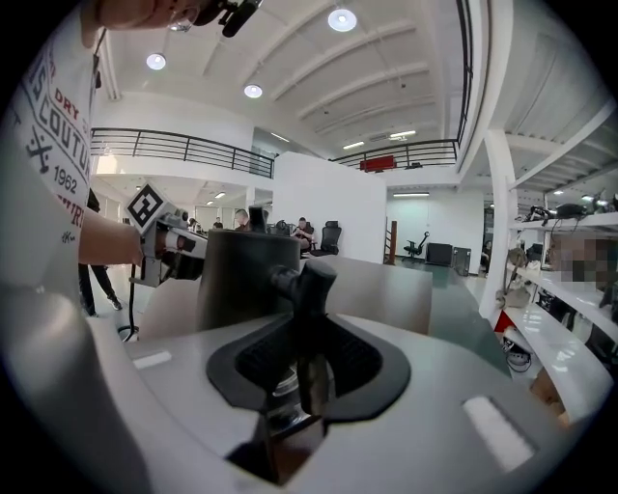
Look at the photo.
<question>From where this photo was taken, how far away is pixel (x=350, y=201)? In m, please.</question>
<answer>2.975 m</answer>
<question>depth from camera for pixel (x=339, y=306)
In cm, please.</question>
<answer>40.5 cm</answer>
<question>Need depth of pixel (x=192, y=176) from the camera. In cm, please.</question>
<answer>300.2 cm</answer>
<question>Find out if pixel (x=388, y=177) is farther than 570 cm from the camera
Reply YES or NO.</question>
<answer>NO</answer>
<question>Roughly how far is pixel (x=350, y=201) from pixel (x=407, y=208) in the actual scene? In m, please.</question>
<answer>2.574 m</answer>
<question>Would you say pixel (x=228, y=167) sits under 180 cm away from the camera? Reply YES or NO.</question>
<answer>NO</answer>
